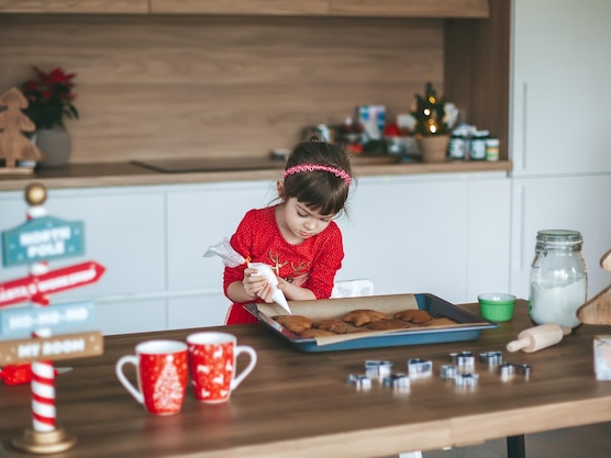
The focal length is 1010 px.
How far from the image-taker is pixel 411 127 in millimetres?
4375

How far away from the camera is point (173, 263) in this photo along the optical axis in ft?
11.8

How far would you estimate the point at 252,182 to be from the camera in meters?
3.67

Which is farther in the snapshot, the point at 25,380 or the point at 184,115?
the point at 184,115

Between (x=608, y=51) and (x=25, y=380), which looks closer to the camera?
(x=25, y=380)

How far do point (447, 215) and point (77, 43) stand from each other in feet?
5.25

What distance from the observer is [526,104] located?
13.1 feet

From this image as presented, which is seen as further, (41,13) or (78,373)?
(41,13)

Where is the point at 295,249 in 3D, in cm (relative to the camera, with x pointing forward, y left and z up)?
(251, 3, -5)

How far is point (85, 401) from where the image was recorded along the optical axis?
1522 mm

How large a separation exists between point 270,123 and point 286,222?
1.87 metres

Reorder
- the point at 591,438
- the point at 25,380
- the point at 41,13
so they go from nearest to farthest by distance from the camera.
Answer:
the point at 25,380, the point at 591,438, the point at 41,13

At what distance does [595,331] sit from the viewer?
198cm

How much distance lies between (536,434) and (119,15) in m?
2.24

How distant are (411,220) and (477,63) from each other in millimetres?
806

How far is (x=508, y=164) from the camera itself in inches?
157

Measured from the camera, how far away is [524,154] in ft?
13.2

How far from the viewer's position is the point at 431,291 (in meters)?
3.94

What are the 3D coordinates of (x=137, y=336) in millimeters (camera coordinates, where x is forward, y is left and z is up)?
(1929, 319, -205)

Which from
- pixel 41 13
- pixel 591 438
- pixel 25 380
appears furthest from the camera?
pixel 41 13

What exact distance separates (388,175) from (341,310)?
1.83m

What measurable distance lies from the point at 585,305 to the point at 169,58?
106 inches

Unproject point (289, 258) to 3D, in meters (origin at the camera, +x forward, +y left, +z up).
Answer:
(2.53, 0.04, -0.07)
